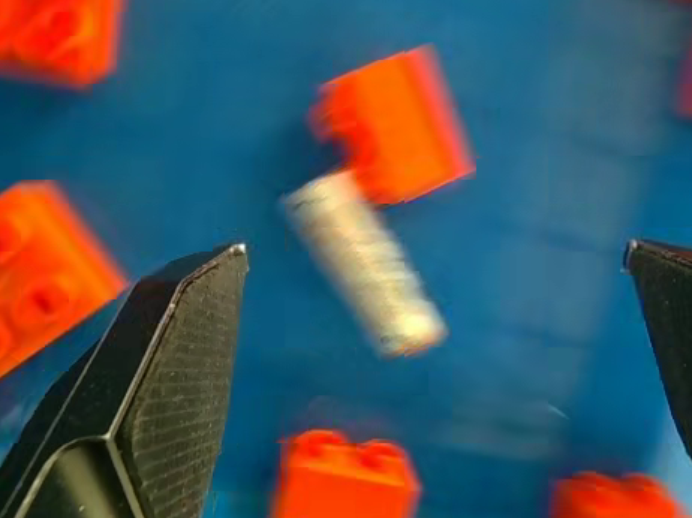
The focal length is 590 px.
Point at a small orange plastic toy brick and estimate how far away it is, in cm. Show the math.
Position in the image: (348, 496)
Edges: (281, 478), (415, 505)
Span in pixels = √((415 − 281)² + (505 − 478)²) = 137 px
Actual span ≈ 3.3 cm
Depth = focal length × actual span / span in pixels = 590 × 3.3 / 137 = 14.2 cm
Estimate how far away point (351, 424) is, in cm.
15.0
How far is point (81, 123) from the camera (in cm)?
13.0
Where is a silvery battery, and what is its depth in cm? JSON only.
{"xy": [348, 238], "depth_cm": 13.2}
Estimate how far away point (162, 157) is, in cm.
13.4
